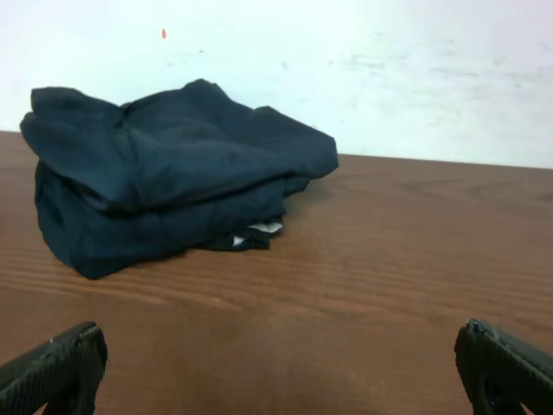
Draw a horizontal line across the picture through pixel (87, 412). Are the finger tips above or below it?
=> above
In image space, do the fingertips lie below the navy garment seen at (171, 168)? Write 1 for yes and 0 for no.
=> 1
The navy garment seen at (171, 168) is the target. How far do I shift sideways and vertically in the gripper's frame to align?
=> 3.4 in left, 1.2 in down
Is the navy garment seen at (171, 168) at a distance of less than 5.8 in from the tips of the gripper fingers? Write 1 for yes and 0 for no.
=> 0
